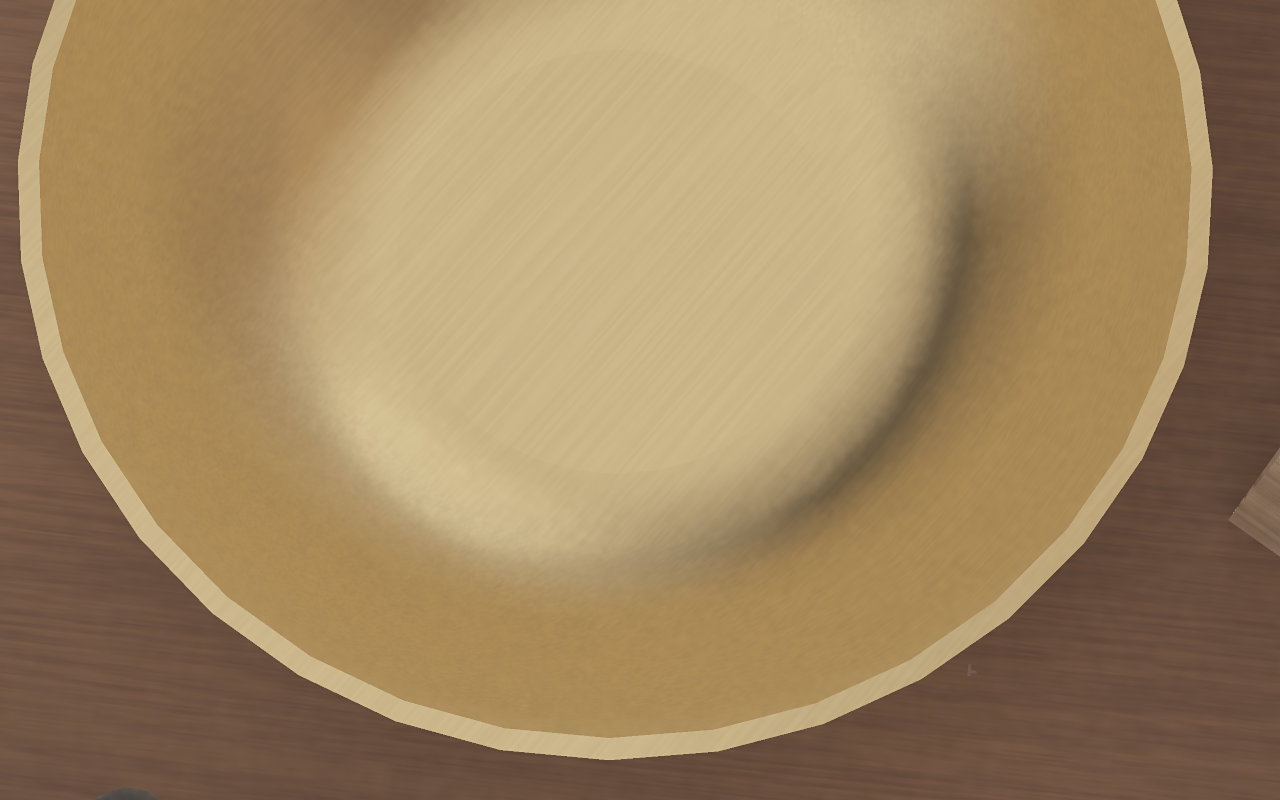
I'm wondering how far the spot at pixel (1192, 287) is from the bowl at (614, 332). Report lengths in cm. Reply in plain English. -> In the real scene, the bowl at (614, 332) and the spot at pixel (1192, 287) are separated by 9.3 centimeters, point to point.
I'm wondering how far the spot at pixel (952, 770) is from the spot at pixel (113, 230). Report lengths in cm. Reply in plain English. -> In the real scene, the spot at pixel (113, 230) and the spot at pixel (952, 770) are separated by 14.8 centimeters, point to point.
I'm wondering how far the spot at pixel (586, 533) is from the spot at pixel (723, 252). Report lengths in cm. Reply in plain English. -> In the real scene, the spot at pixel (723, 252) and the spot at pixel (586, 533) are separated by 4.9 centimeters, point to point.
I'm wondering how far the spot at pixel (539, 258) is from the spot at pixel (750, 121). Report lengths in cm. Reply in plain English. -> In the real scene, the spot at pixel (750, 121) and the spot at pixel (539, 258) are separated by 4.0 centimeters, point to point.
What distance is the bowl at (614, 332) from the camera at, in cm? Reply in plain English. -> The camera's distance to the bowl at (614, 332) comes out to 49.5 centimeters.
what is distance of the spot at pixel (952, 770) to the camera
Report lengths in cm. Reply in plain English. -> The spot at pixel (952, 770) lies at roughly 48.1 centimeters from the camera.
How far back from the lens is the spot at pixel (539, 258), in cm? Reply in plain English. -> Along the camera's viewing axis, the spot at pixel (539, 258) is 49.8 centimeters out.
